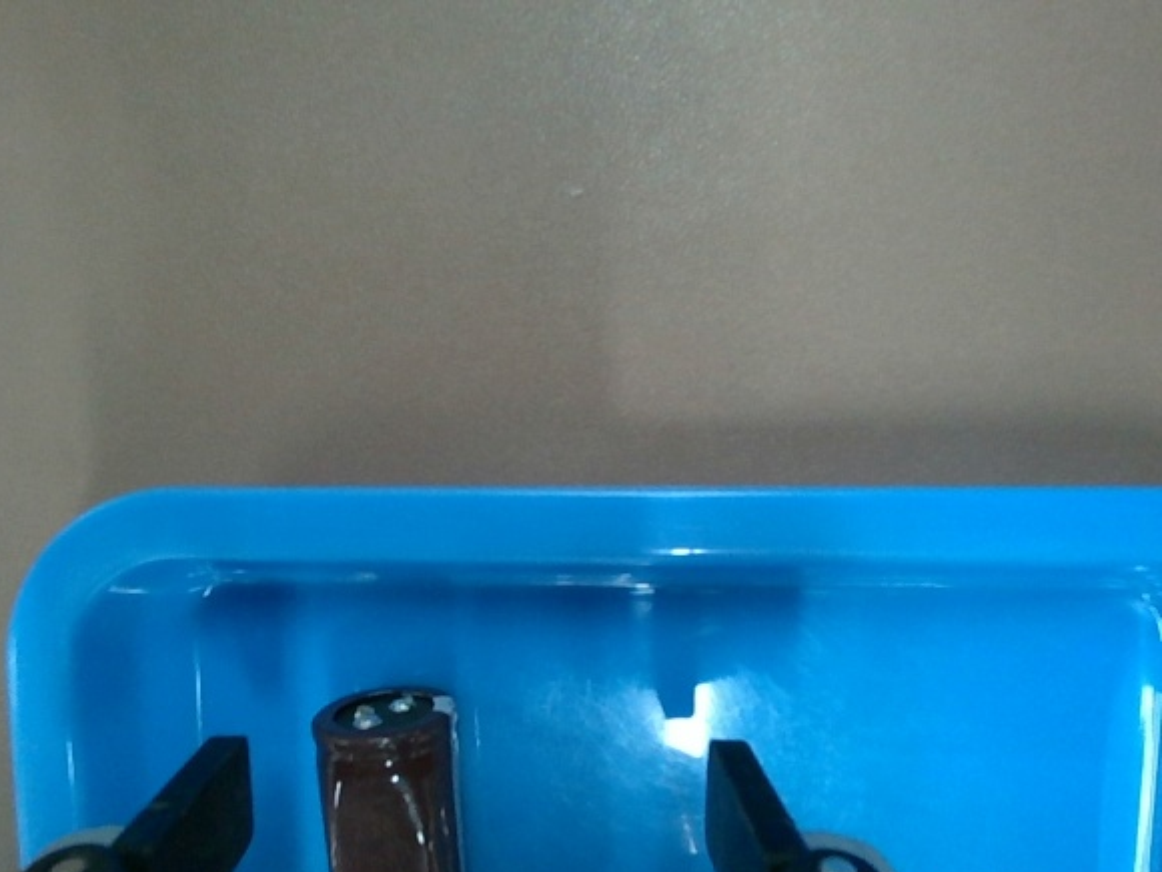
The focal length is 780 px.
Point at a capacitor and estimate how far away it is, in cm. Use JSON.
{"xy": [395, 822], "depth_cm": 15.3}
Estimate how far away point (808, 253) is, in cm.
16.4
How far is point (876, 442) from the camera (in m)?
0.17
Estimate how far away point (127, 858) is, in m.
0.11
